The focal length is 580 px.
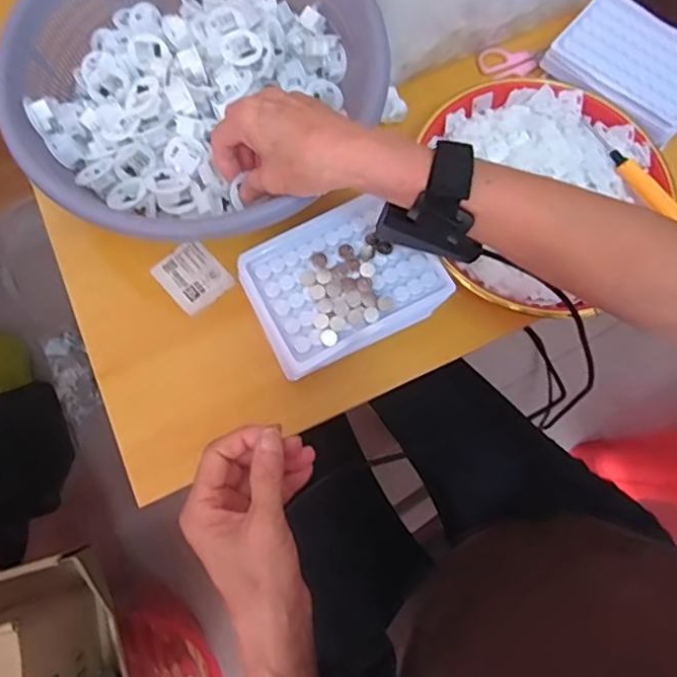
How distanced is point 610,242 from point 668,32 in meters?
0.34

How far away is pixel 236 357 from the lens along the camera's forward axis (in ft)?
1.54

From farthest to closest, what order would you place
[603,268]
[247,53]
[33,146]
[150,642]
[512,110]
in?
[150,642] → [512,110] → [247,53] → [33,146] → [603,268]

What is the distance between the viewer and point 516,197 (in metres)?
0.33

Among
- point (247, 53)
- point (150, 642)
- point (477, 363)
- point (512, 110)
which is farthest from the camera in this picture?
point (477, 363)

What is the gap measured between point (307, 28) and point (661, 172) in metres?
0.33

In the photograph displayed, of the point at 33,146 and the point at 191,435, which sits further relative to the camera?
the point at 191,435

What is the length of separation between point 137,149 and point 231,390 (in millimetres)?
202

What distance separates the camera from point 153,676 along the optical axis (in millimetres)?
632

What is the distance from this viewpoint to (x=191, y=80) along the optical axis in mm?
420

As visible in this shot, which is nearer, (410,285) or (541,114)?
(410,285)

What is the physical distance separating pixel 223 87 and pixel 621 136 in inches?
13.83

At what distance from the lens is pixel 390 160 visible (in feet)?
1.09

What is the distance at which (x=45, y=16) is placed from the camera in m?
0.42

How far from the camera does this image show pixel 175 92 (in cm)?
40.6

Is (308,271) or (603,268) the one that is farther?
(308,271)

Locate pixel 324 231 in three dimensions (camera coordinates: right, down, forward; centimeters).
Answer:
(-1.1, -8.3, 42.7)

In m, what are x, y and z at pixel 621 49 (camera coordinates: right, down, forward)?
(0.259, -0.269, 0.524)

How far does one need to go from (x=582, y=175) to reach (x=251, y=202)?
0.907 feet

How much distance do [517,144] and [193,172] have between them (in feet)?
0.89

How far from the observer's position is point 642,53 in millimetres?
524

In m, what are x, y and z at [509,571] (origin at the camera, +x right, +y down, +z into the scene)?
(0.109, 0.148, 0.411)

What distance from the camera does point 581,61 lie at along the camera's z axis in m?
0.52
